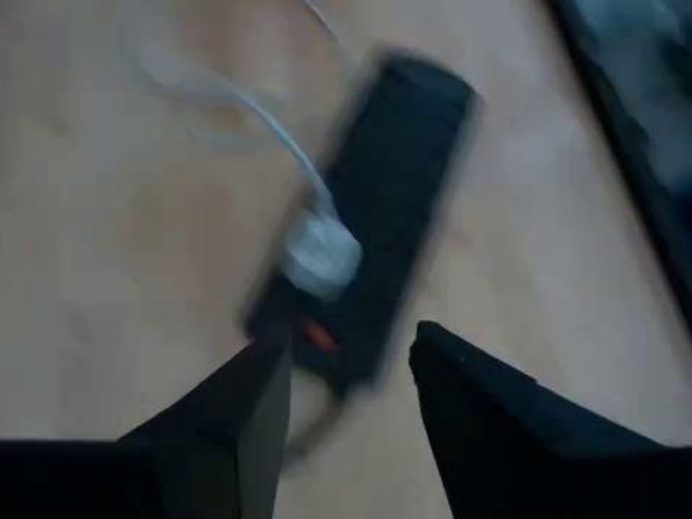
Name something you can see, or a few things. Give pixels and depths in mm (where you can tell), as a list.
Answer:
- block (320,255): 321 mm
- cable (293,147)

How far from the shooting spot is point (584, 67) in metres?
0.492

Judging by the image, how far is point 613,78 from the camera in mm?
483

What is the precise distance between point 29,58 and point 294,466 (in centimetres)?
35.4

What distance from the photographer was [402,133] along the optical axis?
382 millimetres

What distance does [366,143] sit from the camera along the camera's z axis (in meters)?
0.368

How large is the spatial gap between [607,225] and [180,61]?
0.390 meters

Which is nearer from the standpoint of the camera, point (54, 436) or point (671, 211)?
point (54, 436)

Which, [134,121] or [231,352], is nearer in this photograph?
[231,352]

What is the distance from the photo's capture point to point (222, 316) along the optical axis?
0.304m

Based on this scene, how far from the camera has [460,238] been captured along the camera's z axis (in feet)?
1.247

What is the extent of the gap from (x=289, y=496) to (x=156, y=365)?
4.43 inches

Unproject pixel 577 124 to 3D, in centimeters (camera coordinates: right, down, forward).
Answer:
(22.2, -13.0, 46.9)

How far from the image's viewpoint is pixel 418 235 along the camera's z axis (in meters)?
0.356

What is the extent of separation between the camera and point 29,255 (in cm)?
28.3

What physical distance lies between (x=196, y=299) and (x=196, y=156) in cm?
11.2

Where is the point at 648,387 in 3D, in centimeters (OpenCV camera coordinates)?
(22.7, 9.7, 37.0)

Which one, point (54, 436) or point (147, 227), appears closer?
point (54, 436)
